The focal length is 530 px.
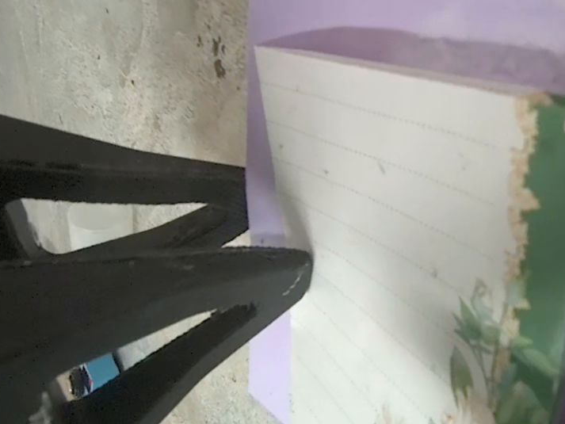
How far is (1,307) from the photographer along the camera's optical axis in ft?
0.333

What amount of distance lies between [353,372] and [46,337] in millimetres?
66

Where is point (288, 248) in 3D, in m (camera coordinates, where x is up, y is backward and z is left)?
(-0.008, -0.136, -0.003)

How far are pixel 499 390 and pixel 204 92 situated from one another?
127 mm

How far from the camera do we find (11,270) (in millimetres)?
106

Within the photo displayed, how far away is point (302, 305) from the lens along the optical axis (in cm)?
14.8

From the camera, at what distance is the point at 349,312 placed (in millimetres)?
128

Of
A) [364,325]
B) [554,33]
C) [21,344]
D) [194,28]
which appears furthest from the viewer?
[194,28]

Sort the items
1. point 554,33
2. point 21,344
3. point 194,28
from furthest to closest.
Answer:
point 194,28, point 21,344, point 554,33

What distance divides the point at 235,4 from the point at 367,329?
89 mm

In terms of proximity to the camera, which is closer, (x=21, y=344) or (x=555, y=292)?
(x=555, y=292)

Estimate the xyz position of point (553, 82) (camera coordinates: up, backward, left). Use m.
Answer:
(0.018, -0.072, -0.040)

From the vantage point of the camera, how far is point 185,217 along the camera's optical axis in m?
0.158

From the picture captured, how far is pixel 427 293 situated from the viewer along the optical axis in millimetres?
100

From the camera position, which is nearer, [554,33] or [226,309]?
[554,33]

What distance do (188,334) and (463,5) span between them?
96mm

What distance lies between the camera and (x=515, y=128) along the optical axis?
7.4 centimetres

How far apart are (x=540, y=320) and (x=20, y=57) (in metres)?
0.400

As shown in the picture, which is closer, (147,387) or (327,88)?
(327,88)

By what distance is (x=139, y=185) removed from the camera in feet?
0.444

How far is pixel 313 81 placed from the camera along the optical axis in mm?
118

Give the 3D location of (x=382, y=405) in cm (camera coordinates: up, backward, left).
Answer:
(-4.1, -12.3, -2.4)
